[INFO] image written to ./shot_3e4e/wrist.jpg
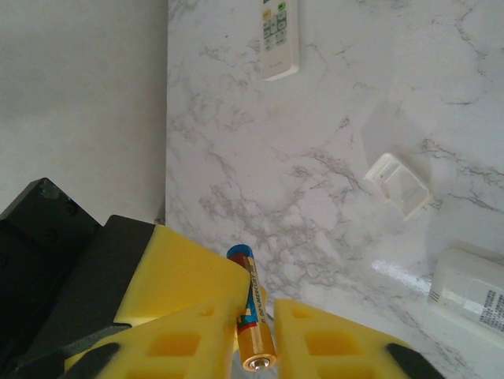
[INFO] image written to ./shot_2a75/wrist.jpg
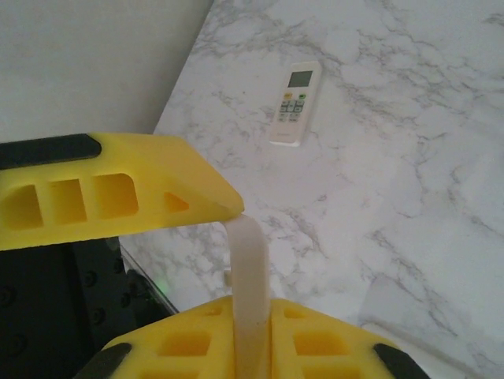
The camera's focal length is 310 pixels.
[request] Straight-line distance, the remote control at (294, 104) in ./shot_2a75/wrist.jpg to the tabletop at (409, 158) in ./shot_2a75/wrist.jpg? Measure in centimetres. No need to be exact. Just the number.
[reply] 18
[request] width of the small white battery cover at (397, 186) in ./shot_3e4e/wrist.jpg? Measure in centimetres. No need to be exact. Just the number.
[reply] 3
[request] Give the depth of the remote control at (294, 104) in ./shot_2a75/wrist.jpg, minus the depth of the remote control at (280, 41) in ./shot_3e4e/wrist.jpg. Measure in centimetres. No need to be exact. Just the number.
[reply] 11
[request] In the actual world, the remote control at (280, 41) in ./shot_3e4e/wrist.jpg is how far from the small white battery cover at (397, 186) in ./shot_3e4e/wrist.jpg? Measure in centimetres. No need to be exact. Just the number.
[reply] 21
